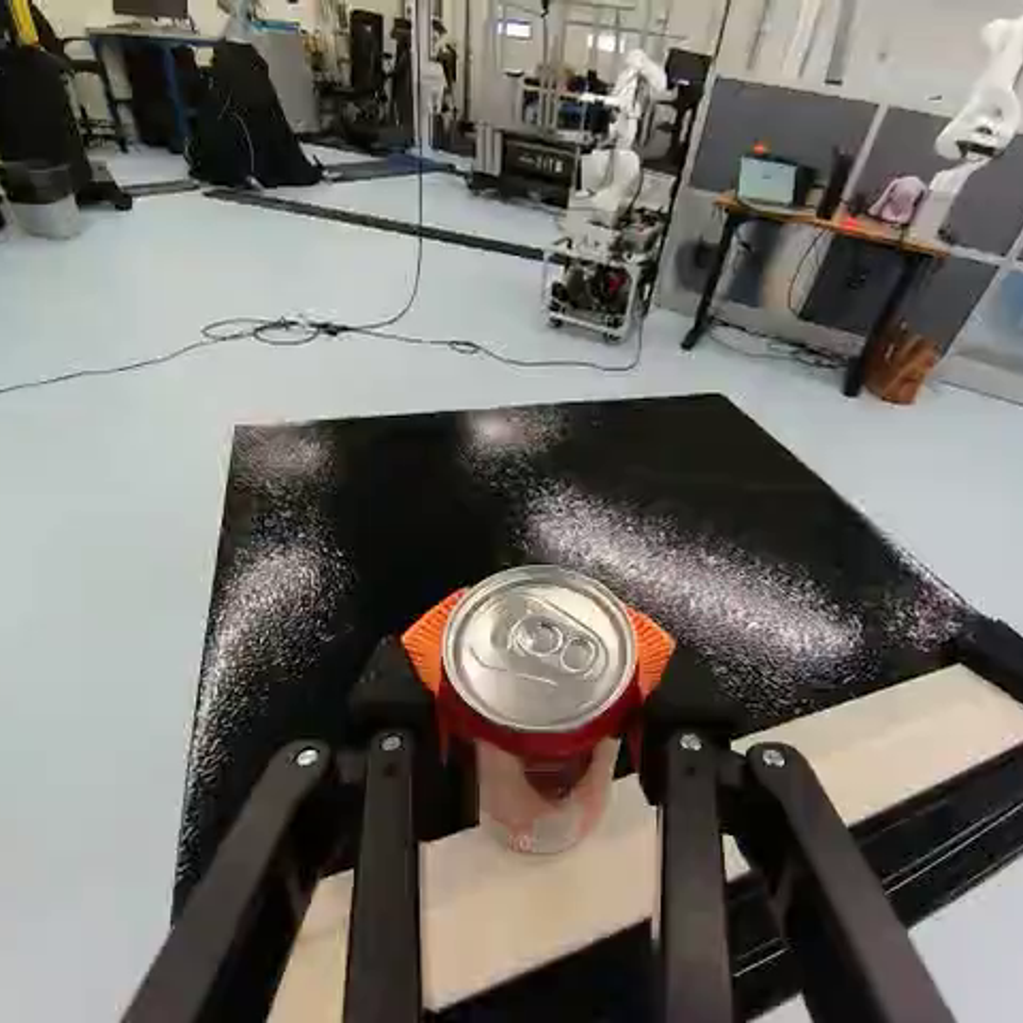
1. How about the can at x=559, y=640, does it exceed 1 inch across? Return a boolean.
True
2. How far from the pale strip at x=504, y=911 is the can at x=559, y=640? Report lengths in inches.
4.9
3. What's the depth to the pale strip at x=504, y=911? Report lengths in inches.
7.7
